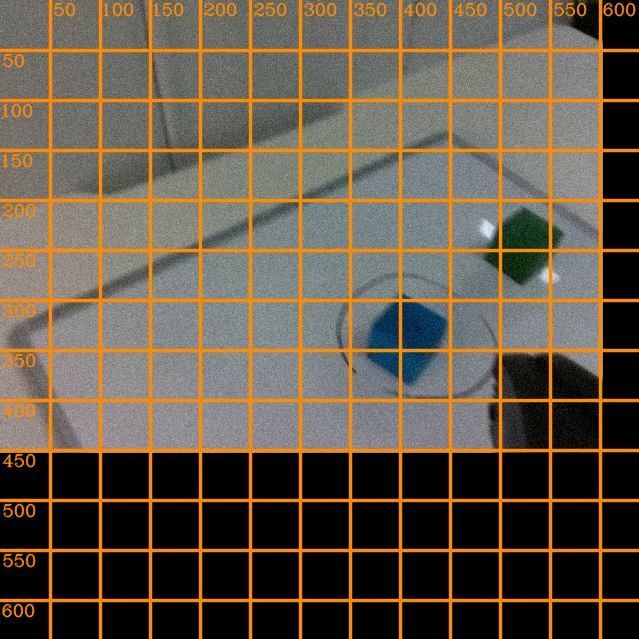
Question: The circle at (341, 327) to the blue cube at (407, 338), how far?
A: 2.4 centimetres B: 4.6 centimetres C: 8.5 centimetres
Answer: C

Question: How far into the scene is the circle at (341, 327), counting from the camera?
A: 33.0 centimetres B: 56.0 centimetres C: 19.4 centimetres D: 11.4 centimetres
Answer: B

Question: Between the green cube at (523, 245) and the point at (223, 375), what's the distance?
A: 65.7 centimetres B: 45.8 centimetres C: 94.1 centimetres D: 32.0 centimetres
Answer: D

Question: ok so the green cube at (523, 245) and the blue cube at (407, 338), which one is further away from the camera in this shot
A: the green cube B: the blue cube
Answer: A

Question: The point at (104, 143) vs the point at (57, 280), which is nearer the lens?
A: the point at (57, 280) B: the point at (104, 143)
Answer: A

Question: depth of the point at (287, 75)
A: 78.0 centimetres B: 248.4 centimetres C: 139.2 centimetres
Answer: A

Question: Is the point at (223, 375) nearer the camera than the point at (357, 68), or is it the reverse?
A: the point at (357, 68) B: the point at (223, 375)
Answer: B

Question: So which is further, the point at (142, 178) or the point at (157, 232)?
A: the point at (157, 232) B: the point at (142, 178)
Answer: B

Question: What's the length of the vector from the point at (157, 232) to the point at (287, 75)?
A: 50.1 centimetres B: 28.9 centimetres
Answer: B

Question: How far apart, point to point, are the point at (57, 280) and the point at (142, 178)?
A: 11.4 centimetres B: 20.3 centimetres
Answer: B

